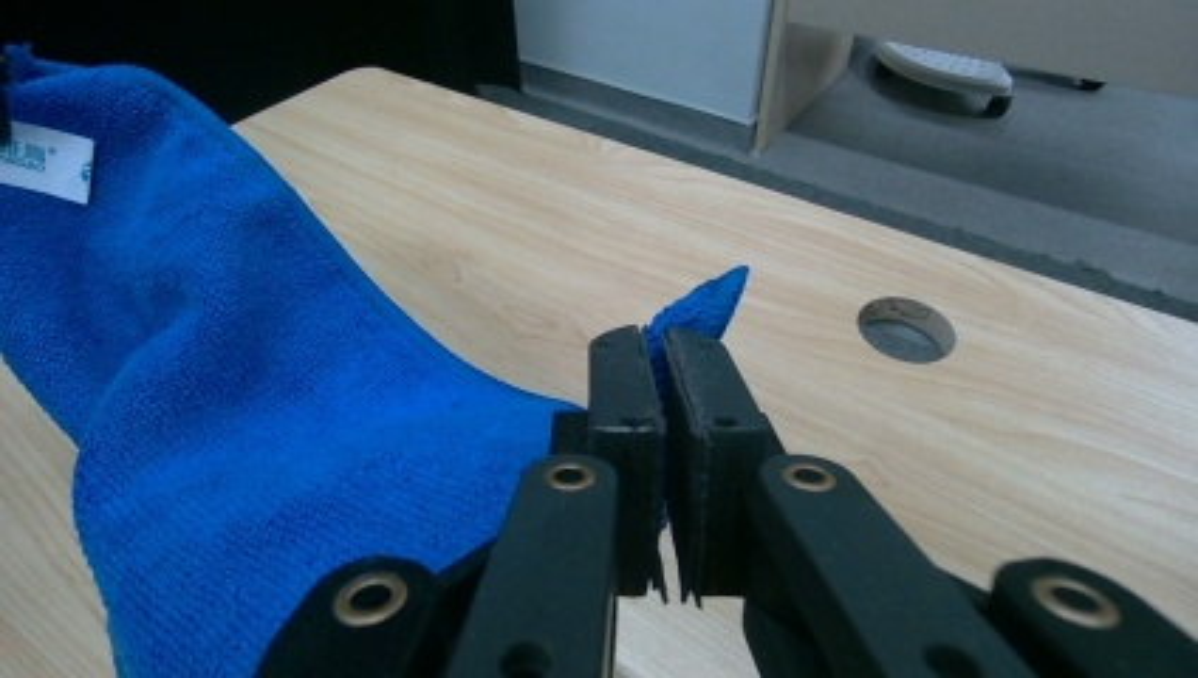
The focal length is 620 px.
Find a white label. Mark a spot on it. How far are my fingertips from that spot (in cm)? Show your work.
Where the fingertips would meet: pixel (646, 374), depth ≈ 11.2 cm
White label: pixel (46, 153), depth ≈ 18.0 cm
Ahead = object depth - fingertip depth = 18.0 - 11.2 = 6.8 cm
Right of the fingertips ≈ -17.1 cm
Down from the fingertips ≈ -6.1 cm
Total distance = sqrt(ahead^2 + right^2 + down^2) = sqrt(6.8^2 + (-17.1)^2 + (-6.1)^2) = 19.4 cm
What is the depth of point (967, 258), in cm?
36.5
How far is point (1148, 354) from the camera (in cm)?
30.8
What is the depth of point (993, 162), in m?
1.463
